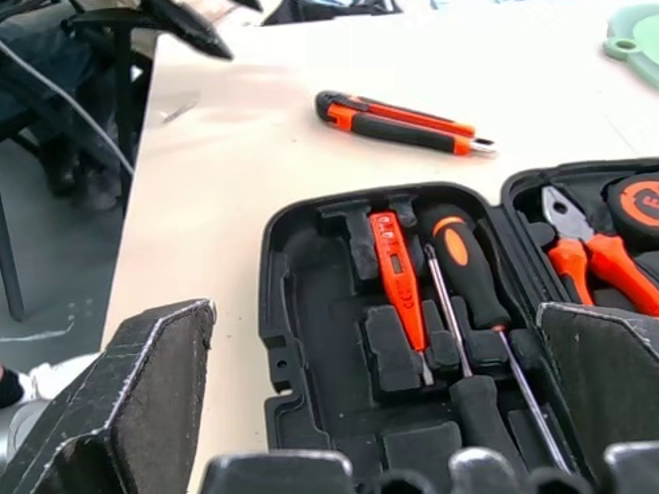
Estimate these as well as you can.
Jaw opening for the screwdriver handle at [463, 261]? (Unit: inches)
About 0.9 in.
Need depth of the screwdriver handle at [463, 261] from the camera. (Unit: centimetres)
About 29.8 cm.
